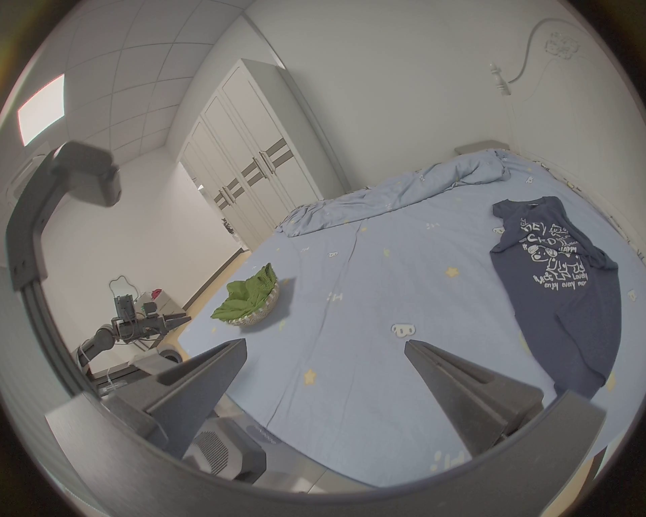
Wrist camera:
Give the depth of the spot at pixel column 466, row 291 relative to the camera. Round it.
Around 1 foot.
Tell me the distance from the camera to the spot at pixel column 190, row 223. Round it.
Around 10 feet.
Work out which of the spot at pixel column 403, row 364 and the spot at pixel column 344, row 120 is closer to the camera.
The spot at pixel column 403, row 364.
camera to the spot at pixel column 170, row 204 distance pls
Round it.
Around 9 feet.
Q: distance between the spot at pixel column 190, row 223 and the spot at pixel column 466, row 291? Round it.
Around 13 feet.
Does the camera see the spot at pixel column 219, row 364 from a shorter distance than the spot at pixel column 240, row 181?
Yes.
